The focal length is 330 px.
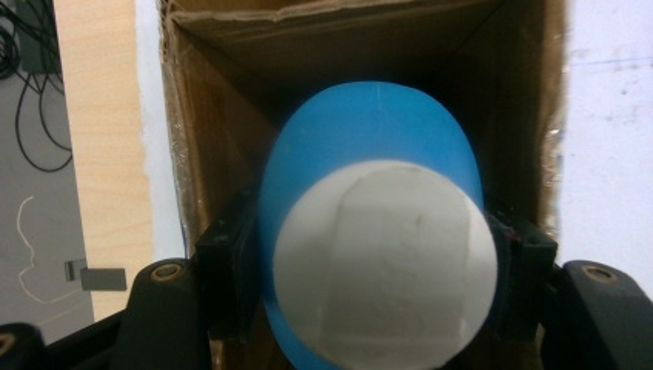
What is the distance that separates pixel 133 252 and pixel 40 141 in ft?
3.225

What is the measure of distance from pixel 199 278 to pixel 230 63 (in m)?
0.080

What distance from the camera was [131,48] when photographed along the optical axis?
0.264m

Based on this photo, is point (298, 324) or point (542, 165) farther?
point (542, 165)

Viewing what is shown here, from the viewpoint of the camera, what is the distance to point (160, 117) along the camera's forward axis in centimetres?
25.7

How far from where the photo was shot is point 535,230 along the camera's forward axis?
2.78 inches

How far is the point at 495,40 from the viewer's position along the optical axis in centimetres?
10.6

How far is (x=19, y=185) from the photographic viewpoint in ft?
3.299

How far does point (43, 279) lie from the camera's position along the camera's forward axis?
103.6cm

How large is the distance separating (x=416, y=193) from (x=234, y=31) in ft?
0.236

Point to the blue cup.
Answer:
[370,139]

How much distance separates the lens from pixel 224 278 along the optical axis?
0.070 m

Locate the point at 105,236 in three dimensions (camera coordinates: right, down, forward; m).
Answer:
(-0.193, 0.045, 0.290)

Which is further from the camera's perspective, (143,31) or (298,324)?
(143,31)

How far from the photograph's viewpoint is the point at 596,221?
0.233 m

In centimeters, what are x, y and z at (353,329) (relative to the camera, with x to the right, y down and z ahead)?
(0.5, 2.6, 6.0)

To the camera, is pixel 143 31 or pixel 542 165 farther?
pixel 143 31

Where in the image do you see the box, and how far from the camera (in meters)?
[509,85], 0.098 meters

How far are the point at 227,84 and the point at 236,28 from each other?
27 mm
